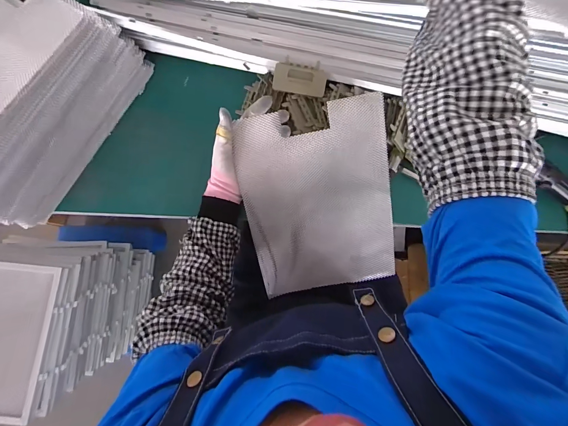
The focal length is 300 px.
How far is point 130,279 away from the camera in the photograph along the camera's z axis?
817 millimetres

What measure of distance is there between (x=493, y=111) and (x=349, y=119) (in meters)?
0.229

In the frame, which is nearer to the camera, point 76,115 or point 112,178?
point 76,115

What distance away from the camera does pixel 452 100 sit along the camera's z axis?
0.917 ft

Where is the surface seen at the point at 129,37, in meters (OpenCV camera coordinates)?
(-0.247, -0.282, 0.480)

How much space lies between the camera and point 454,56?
29.1cm

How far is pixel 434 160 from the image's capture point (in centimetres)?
29.2

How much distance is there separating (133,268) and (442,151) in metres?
0.818

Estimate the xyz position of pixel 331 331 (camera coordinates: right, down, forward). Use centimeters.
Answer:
(5.0, 12.4, 31.2)

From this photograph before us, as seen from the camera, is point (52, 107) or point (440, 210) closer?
point (440, 210)

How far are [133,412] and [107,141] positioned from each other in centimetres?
44.2

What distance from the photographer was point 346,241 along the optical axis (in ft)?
1.763

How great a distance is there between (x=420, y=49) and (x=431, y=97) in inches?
3.26

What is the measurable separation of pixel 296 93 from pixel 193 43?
190 mm

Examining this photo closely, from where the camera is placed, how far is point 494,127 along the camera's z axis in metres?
0.250

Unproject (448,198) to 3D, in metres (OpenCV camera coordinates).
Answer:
(0.147, -0.013, 0.268)

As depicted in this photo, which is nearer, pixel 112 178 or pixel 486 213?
pixel 486 213

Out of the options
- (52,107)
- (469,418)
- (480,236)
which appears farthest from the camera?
(52,107)

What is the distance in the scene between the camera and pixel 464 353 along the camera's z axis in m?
0.191

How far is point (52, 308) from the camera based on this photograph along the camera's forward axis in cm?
52.1

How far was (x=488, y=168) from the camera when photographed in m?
0.251

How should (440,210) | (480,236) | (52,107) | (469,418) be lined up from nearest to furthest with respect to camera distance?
(469,418) < (480,236) < (440,210) < (52,107)
